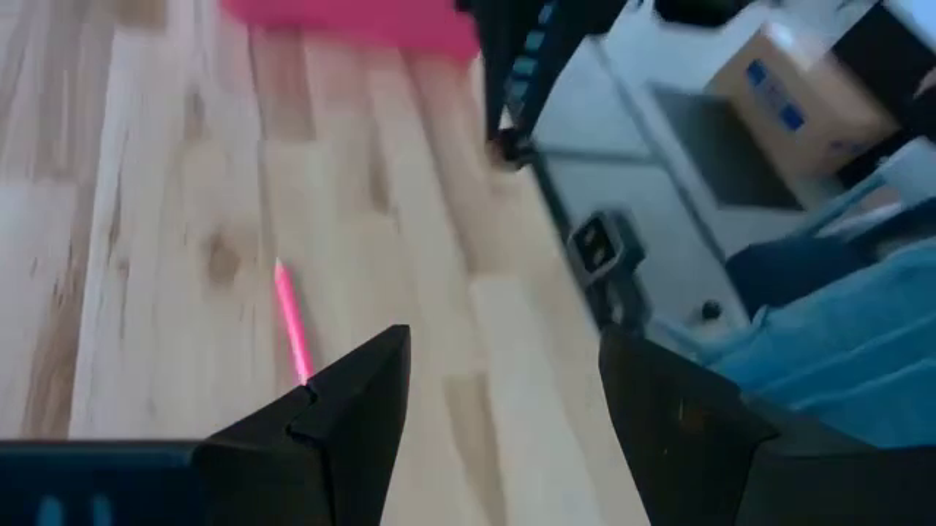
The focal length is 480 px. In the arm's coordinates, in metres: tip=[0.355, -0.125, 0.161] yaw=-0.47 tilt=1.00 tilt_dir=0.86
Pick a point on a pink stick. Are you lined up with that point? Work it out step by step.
Pink stick: pixel (293, 329)
Going straight down, the gripper lands at: (371, 485)
Gap right in the image ≈ -0.056 m
Gap up in the image ≈ 0.079 m
Image right, in the arm's axes = (cos(yaw), sin(yaw)) = (cos(-0.47), sin(-0.47)) = (0.892, -0.453)
Image up, in the arm's axes = (-sin(yaw), cos(yaw)) = (0.453, 0.892)
Move = gap right × image right + gap up × image up = -0.056 × (0.892, -0.453) + 0.079 × (0.453, 0.892) = (-0.014, 0.096) m
New position = tip + move = (0.355, -0.125) + (-0.014, 0.096) = (0.341, -0.029) m
Distance to move = √((-0.014)² + 0.096²) = 0.097 m
Lined up (within 0.02 m)? 0.097 ≥ 0.02, so no
